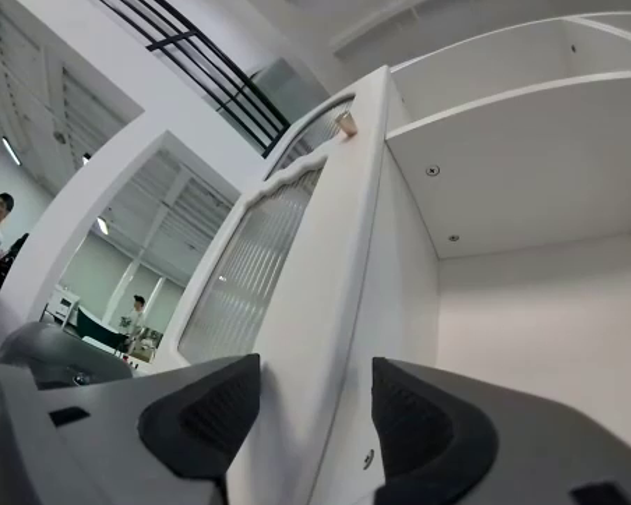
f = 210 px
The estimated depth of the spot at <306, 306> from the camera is 12.0 cm.
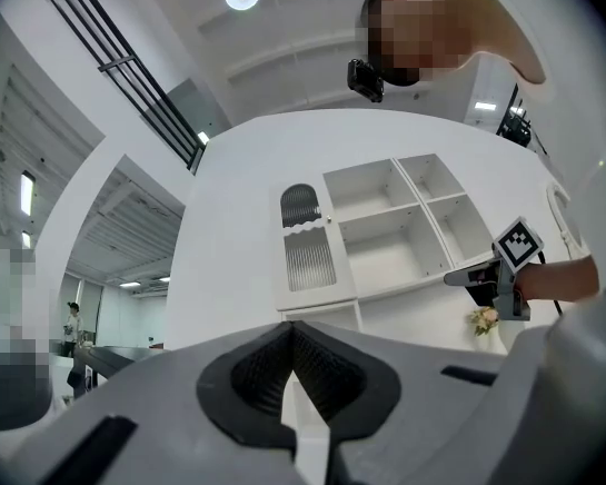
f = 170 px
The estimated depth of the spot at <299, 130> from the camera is 156.6 cm.
